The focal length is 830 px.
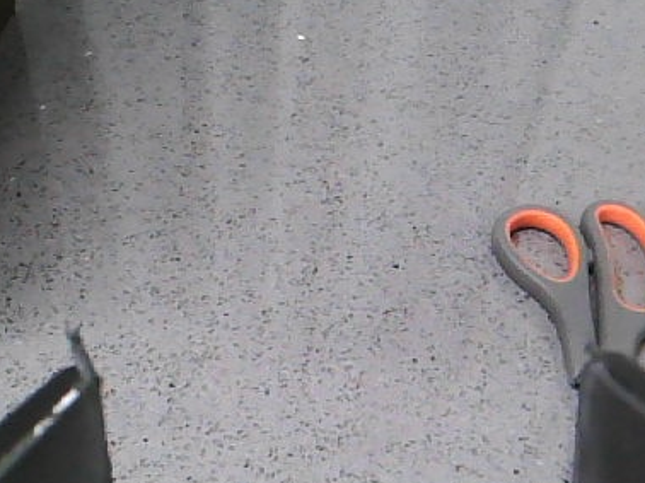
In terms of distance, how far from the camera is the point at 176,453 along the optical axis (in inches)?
11.60

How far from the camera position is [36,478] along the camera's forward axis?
0.304 ft

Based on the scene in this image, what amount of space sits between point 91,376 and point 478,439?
0.475 feet

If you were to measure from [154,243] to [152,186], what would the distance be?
0.117ft

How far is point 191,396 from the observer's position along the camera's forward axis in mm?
310

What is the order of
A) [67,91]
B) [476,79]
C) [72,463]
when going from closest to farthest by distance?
[72,463] → [67,91] → [476,79]

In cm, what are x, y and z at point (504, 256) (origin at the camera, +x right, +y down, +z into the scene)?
(7.9, 0.7, 36.2)

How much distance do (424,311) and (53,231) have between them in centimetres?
16.0

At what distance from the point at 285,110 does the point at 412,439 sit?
196 mm

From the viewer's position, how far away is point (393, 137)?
425 millimetres

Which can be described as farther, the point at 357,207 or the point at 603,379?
the point at 357,207

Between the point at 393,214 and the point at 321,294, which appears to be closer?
the point at 321,294

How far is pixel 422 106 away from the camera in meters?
0.445

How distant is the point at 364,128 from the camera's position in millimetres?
428

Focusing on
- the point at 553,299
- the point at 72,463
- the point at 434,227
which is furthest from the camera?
the point at 434,227

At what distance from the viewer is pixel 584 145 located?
1.419 feet

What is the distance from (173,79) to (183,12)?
0.219ft

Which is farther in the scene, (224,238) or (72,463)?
(224,238)

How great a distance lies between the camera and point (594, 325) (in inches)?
13.53

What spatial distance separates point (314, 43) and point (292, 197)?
0.131m

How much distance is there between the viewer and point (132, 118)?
1.367 ft

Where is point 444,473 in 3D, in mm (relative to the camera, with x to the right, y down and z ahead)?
(43, 81, 298)

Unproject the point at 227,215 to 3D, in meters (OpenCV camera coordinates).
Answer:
(-0.042, -0.012, 0.376)
